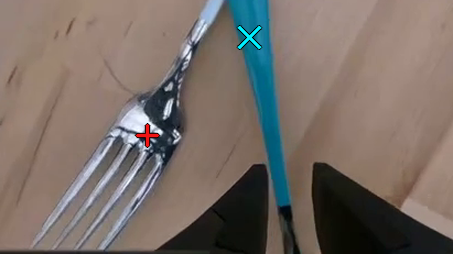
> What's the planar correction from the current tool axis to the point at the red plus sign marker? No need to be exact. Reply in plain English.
That's 2in left and 0in up.
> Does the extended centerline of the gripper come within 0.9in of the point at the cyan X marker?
no
